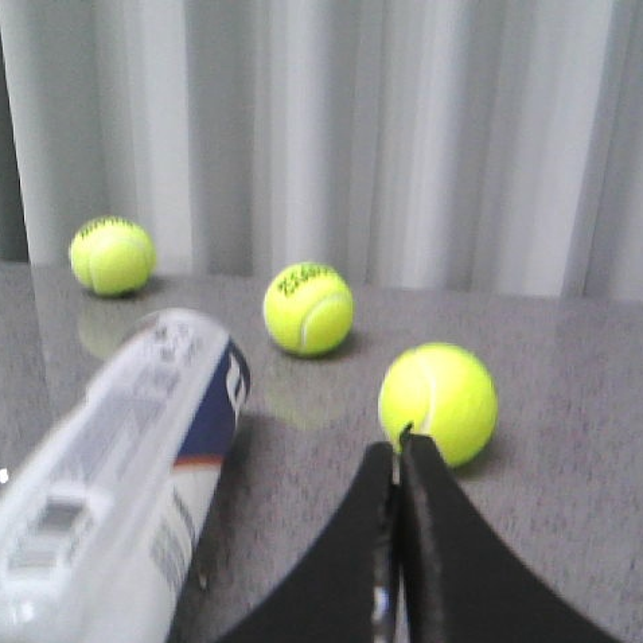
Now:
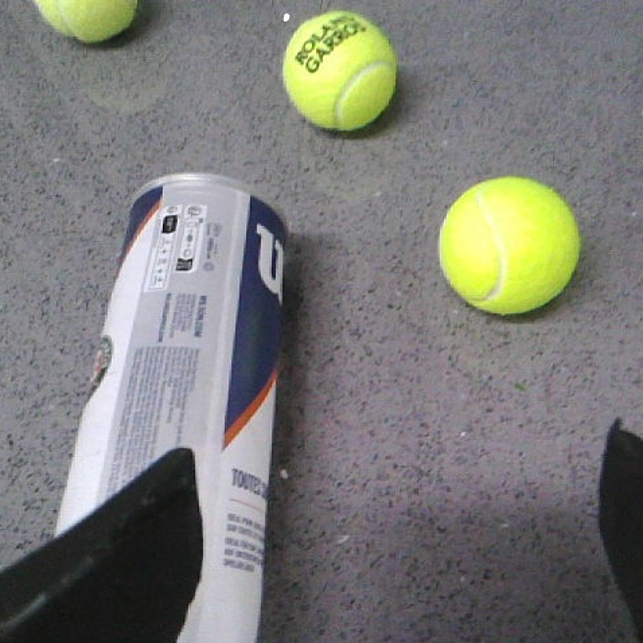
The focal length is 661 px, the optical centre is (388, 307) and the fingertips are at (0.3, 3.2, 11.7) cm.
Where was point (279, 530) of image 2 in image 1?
[187, 628]
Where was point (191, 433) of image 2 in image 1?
[146, 451]
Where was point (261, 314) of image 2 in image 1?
[220, 412]
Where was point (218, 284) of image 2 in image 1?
[192, 372]
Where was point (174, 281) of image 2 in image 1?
[155, 363]
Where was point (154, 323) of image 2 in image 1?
[132, 383]
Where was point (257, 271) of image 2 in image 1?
[224, 381]
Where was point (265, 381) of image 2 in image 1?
[213, 457]
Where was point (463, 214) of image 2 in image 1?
[401, 366]
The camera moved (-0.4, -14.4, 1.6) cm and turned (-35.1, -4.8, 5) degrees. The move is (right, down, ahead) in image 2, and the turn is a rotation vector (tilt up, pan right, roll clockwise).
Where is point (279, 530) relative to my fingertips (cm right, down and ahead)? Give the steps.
In image 1: (187, 628)
Lens distortion: small
Without the rotation = (187, 628) rotated by (35.1, 4.8, -5) degrees = (272, 210)
Shift in y = 210 − 530 = -320 px
Pixels from centre = 210 − 307 = -97 px
Depth = (focal length × move down − pixels from centre × move ahead) / shift = (661 × (-14.4) − (-97) × 1.6) / (-320) = (-9518.4 − (-155.2)) / (-320) = -9363.2 / (-320) = 29.3 cm
Right of the camera = (x − centre x) × depth / focal length = (279 − 388) × 29.3 / 661 = -4.8 cm
Down from the camera = (y − centre y) × depth / focal length = (530 − 307) × 29.3 / 661 = 9.9 cm
From the fingertips = (right, down, depth) − fingertips = (-4.8, 9.9, 29.3) − (0.3, 3.2, 11.7) = (-5.1, 6.7, 17.6) cm
Between the fingers? no
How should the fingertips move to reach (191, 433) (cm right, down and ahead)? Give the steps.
In image 1: (146, 451)
Lens distortion: small
Without the rotation = (146, 451) rotated by (35.1, 4.8, -5) degrees = (193, 51)
Shift in y = 51 − 433 = -382 px
Pixels from centre = 51 − 307 = -256 px
Depth = (focal length × move down − pixels from centre × move ahead) / shift = (661 × (-14.4) − (-256) × 1.6) / (-382) = (-9518.4 − (-409.6)) / (-382) = -9108.8 / (-382) = 23.8 cm
Right of the camera = (x − centre x) × depth / focal length = (191 − 388) × 23.8 / 661 = -7.1 cm
Down from the camera = (y − centre y) × depth / focal length = (433 − 307) × 23.8 / 661 = 4.5 cm
From the fingertips = (right, down, depth) − fingertips = (-7.1, 4.5, 23.8) − (0.3, 3.2, 11.7) = (-7.4, 1.3, 12.1) cm
Between the fingers? no
